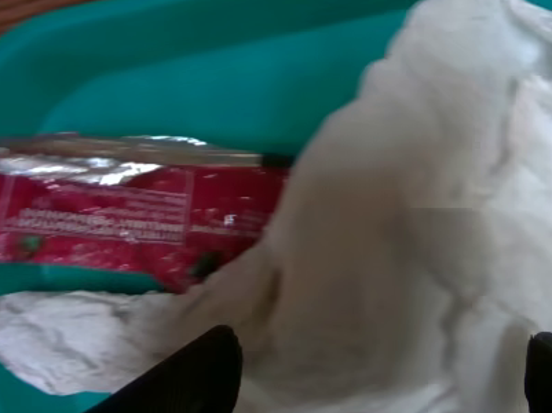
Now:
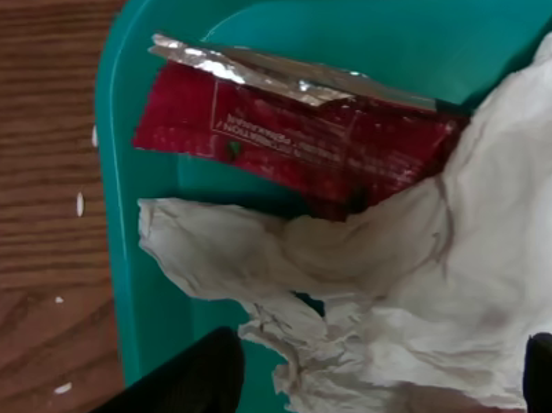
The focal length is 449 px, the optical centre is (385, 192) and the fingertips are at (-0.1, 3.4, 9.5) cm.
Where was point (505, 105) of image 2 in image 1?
[321, 153]
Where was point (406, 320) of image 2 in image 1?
[254, 393]
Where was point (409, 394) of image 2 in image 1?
out of view
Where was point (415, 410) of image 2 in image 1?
out of view
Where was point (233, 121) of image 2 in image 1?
[32, 214]
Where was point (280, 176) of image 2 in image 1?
[99, 262]
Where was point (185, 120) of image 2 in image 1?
out of view
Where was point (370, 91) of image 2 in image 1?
[183, 158]
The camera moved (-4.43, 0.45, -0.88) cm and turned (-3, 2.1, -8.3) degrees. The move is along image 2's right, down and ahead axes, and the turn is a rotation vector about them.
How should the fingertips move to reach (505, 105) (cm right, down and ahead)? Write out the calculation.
Same point in image 1: (321, 153)
Lens distortion: small
With the camera's turn undone = (321, 153) rotated by (3, -2.1, 8.3) degrees = (312, 119)
Disparity in x = 312 - 505 = -193 px
Pixels from centre = 312 - 385 = -73 px
Depth = (focal length * move right - pixels from centre * move ahead) / disparity = (449 * (-4.43) - (-73) * (-0.88)) / (-193) = (-1989.07 - 64.24) / (-193) = -2053.31 / (-193) = 10.6 cm
Right of the camera = (x - centre x) * depth / focal length = (505 - 385) * 10.6 / 449 = 2.8 cm
Down from the camera = (y - centre y) * depth / focal length = (105 - 192) * 10.6 / 449 = -2.1 cm
Offset = (right, down, depth) - fingertips = (2.8, -2.1, 10.6) - (-0.1, 3.4, 9.5) = (2.9, -5.5, 1.1) cm
Is that point where the fingertips would close? no
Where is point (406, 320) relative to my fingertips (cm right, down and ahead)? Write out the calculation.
Same point in image 1: (254, 393)
Lens distortion: small
With the camera's turn undone = (254, 393) rotated by (3, -2.1, 8.3) degrees = (213, 346)
Disparity in x = 213 - 406 = -193 px
Pixels from centre = 213 - 385 = -172 px
Depth = (focal length * move right - pixels from centre * move ahead) / disparity = (449 * (-4.43) - (-172) * (-0.88)) / (-193) = (-1989.07 - 151.36) / (-193) = -2140.43 / (-193) = 11.1 cm
Right of the camera = (x - centre x) * depth / focal length = (406 - 385) * 11.1 / 449 = 0.5 cm
Down from the camera = (y - centre y) * depth / focal length = (320 - 192) * 11.1 / 449 = 3.2 cm
Offset = (right, down, depth) - fingertips = (0.5, 3.2, 11.1) - (-0.1, 3.4, 9.5) = (0.6, -0.2, 1.6) cm
Is that point where the fingertips would close? no
